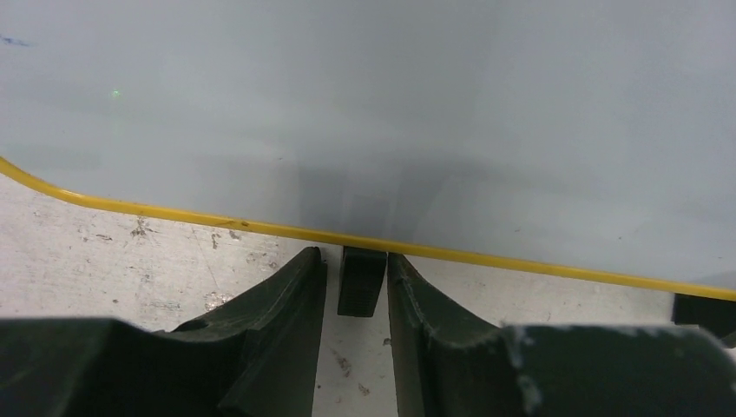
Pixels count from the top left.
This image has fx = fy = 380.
Query: Could you check if pixel (x=412, y=274) is closer to the camera than 20cm?
Result: yep
Query: Compute the depth of pixel (x=274, y=216) in camera coordinates. Give it in cm.
Result: 15.4cm
Query: Compute the depth of pixel (x=58, y=246) in camera coordinates. Give it in cm.
Result: 14.4cm
Query: From where this photo was taken, how far away is pixel (x=586, y=170) in cm?
Result: 16.1cm
